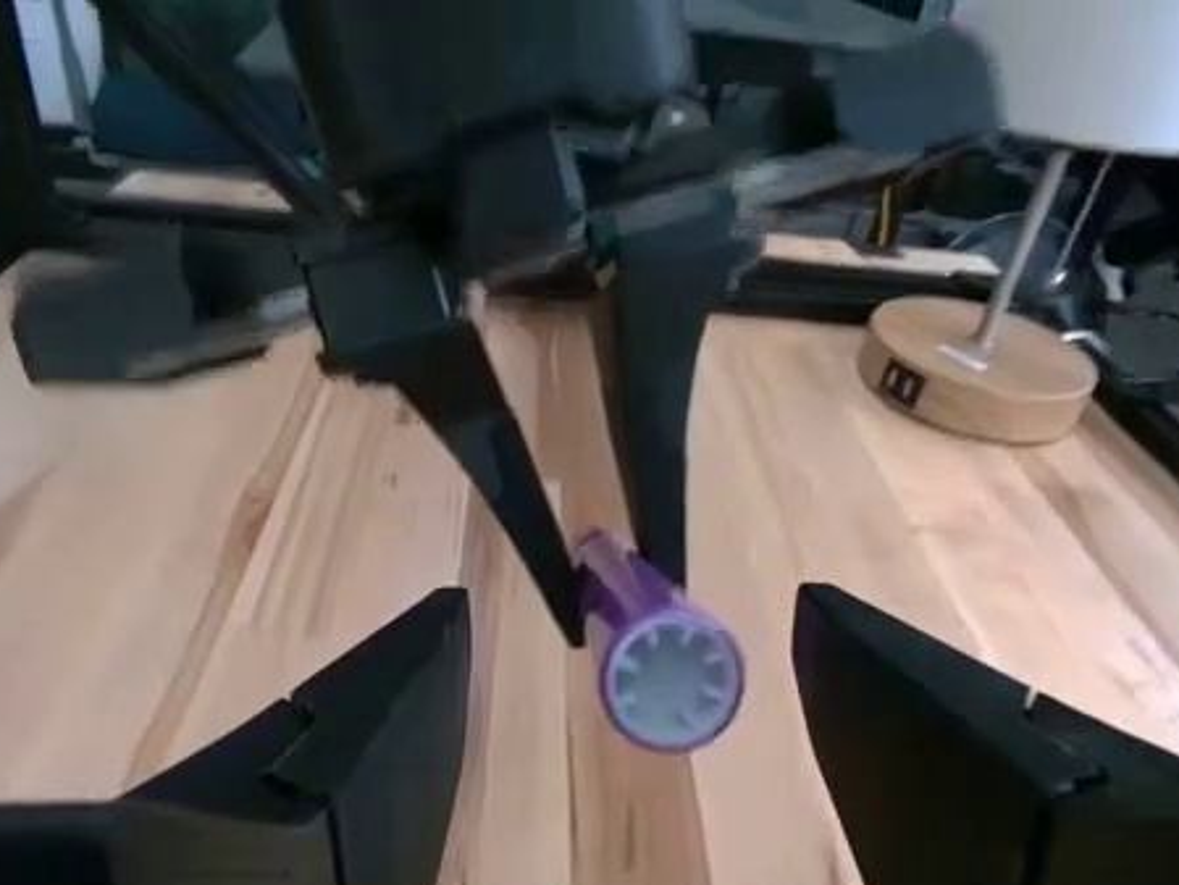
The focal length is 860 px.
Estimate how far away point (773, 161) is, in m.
0.16
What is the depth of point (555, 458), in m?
0.44
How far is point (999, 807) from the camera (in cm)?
6.5
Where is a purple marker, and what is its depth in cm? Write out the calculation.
Position in the image: (670, 665)
Edge pixels: (602, 696), (684, 597)
Apparent span = sqrt((684 - 602)**2 + (696 - 597)**2) = 129 px
True span ~ 1.6 cm
Depth = focal length * true span / apparent span = 860 * 1.6 / 129 = 10.7 cm
